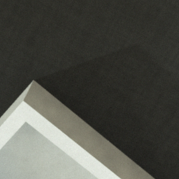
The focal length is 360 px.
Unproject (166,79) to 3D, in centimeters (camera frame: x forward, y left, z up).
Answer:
(17.5, -3.8, 0.5)

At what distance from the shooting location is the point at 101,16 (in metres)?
0.165

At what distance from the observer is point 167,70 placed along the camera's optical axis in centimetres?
17.4

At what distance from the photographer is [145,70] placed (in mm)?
174

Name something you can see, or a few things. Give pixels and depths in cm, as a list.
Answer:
- tray (50,173): 19.1 cm

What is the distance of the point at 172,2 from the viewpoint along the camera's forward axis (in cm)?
16.2

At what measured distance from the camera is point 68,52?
171 millimetres

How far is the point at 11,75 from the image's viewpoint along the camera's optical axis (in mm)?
176

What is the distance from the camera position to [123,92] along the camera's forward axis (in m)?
0.178

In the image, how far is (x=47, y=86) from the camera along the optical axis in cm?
17.7
